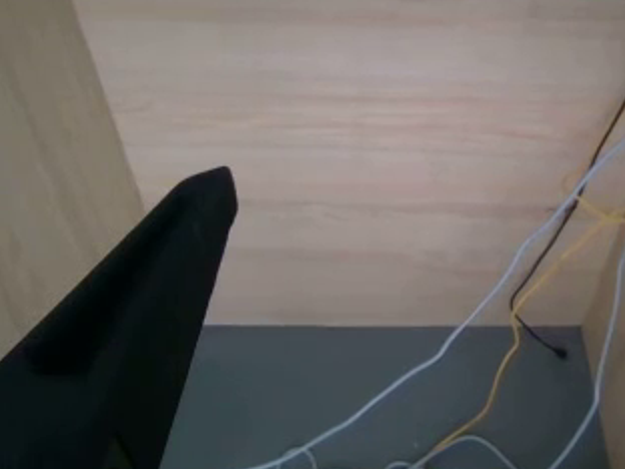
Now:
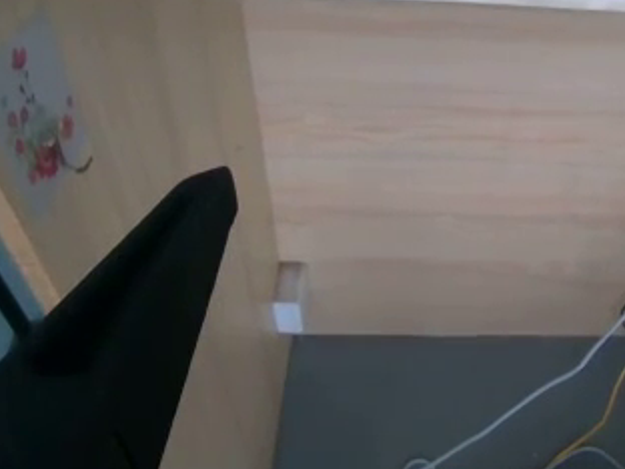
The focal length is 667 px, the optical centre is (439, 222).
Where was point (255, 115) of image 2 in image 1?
[98, 100]
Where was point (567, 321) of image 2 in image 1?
[463, 311]
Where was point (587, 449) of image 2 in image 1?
[469, 438]
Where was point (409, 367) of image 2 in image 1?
[300, 354]
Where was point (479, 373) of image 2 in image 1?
[369, 361]
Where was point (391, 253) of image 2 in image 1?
[269, 240]
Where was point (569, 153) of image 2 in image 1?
[424, 139]
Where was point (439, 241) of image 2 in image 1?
[314, 228]
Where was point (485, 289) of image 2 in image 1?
[371, 277]
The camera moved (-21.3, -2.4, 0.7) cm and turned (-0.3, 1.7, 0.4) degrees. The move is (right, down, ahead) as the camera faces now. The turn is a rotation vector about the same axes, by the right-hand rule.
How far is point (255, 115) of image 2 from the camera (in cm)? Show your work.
In image 1: (98, 100)
Lens distortion: small
Without the rotation = (98, 100) rotated by (0.3, -1.7, -0.4) degrees = (71, 97)
Disparity in x = 71 - 255 = -184 px
Pixels from centre = 71 - 439 = -368 px
Depth = (focal length * move right - pixels from centre * move ahead) / disparity = (667 * (-21.3) - (-368) * 0.7) / (-184) = (-14207.1 - (-257.6)) / (-184) = -13949.5 / (-184) = 75.8 cm
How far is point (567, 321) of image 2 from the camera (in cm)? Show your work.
In image 1: (463, 311)
Lens distortion: small
Without the rotation = (463, 311) rotated by (0.3, -1.7, -0.4) degrees = (444, 307)
Disparity in x = 444 - 567 = -123 px
Pixels from centre = 444 - 439 = 5 px
Depth = (focal length * move right - pixels from centre * move ahead) / disparity = (667 * (-21.3) - 5 * 0.7) / (-123) = (-14207.1 - 3.5) / (-123) = -14210.6 / (-123) = 115.5 cm
